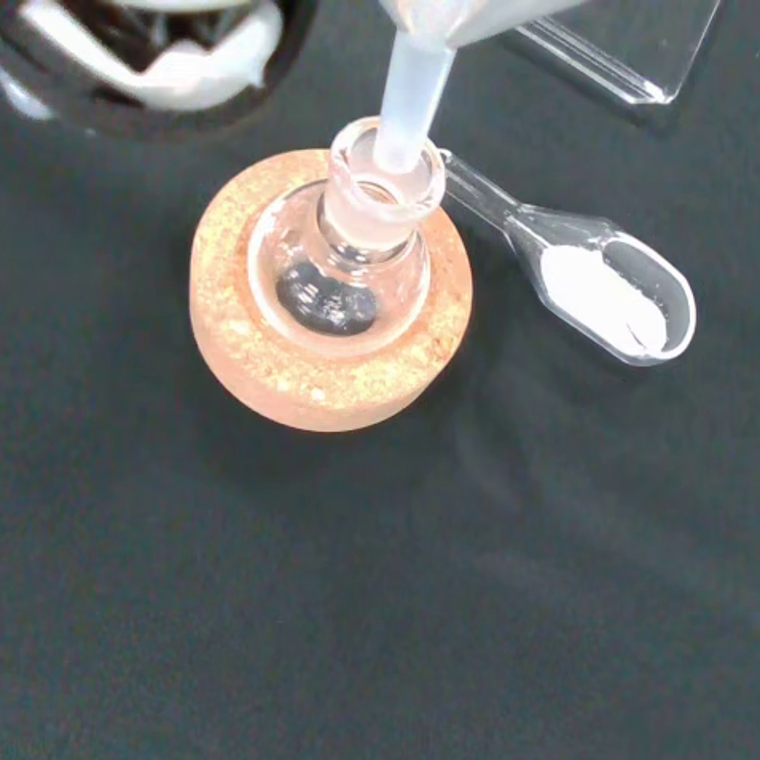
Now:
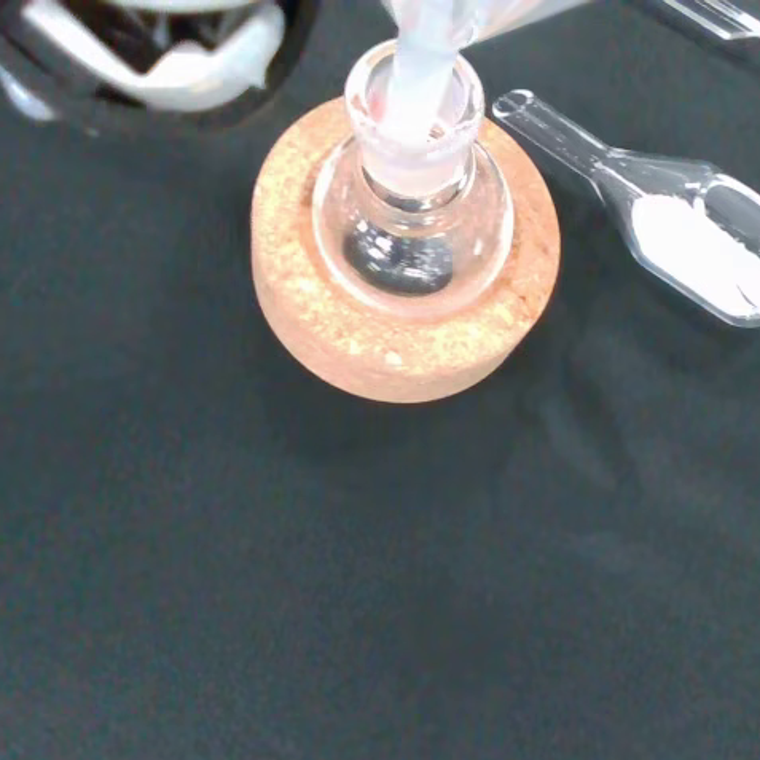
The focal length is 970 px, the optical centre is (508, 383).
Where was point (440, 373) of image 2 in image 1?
[360, 408]
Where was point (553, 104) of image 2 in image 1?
[470, 162]
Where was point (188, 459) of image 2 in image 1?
[126, 482]
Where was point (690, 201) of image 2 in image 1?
[592, 253]
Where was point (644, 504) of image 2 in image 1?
[545, 524]
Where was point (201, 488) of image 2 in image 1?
[137, 509]
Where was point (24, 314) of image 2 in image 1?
out of view
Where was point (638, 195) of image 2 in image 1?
[545, 246]
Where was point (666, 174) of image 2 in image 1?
[570, 229]
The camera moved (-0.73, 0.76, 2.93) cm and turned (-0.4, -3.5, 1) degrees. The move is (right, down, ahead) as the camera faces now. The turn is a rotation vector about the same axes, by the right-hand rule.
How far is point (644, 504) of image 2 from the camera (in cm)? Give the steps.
In image 1: (545, 524)
Lens distortion: small
With the camera's turn undone = (545, 524) rotated by (0.4, 3.5, -1) degrees = (607, 516)
Shift in x = 607 − 644 = -37 px
Pixels from centre = 607 − 508 = 99 px
Depth = (focal length × move right − pixels from centre × move ahead) ÷ shift = (970 × (-0.73) − 99 × 2.93) ÷ (-37) = (-708.1 − 290.07) ÷ (-37) = -998.17 ÷ (-37) = 27.0 cm
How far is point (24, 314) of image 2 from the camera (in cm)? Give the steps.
In image 1: out of view, so can't triangulate
Depth ≈ 24.4 cm
